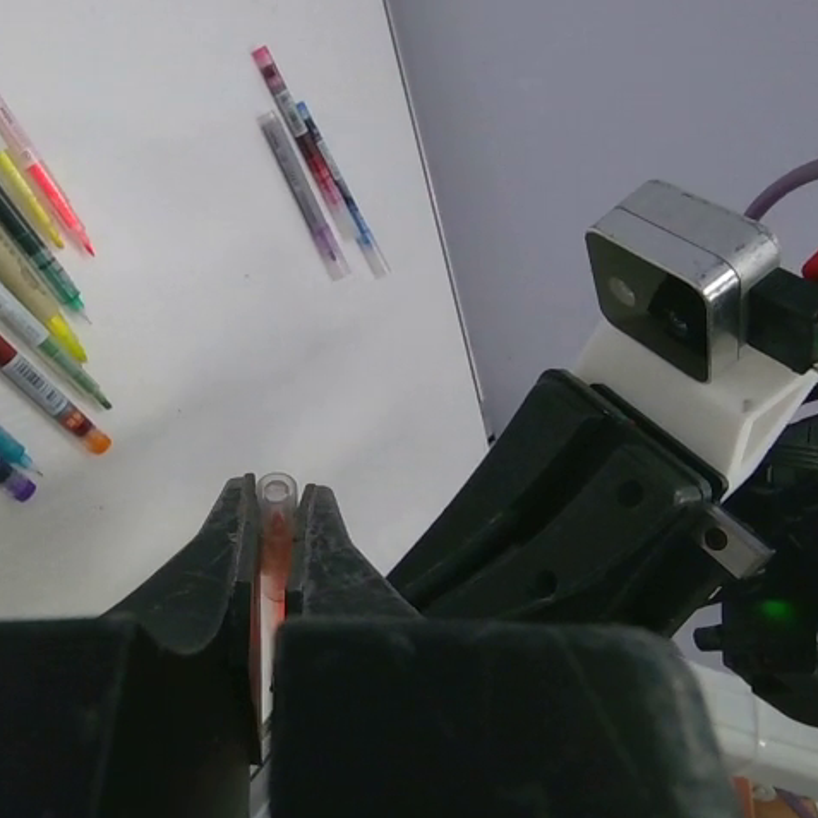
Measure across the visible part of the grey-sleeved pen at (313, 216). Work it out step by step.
Real span ≈ 11.6 cm
Edge pixels: (266, 113), (342, 277)
Span in the image = sqrt((342 - 266)^2 + (277 - 113)^2) = 181 px
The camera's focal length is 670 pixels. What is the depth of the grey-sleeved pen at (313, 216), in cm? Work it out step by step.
Depth = focal length * real span / span in the image = 670 * 11.6 / 181 = 42.9 cm
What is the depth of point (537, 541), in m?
0.183
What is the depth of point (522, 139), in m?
0.620
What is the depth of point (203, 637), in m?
0.069
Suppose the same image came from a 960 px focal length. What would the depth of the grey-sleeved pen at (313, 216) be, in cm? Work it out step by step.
Depth = focal length * real span / span in the image = 960 * 11.6 / 181 = 61.5 cm
